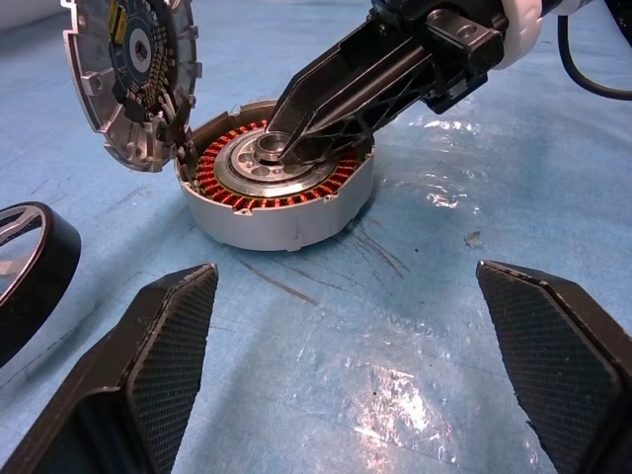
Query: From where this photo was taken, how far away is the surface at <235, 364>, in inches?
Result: Close to 5.4 in.
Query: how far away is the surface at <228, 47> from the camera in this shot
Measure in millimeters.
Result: The depth is 386 mm.
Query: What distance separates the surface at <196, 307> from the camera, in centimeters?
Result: 9.0 cm or so.
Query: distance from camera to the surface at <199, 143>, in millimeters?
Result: Estimated at 198 mm.
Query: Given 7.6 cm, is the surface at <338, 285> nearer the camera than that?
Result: No
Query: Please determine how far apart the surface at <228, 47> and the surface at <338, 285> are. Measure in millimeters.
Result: Close to 324 mm.
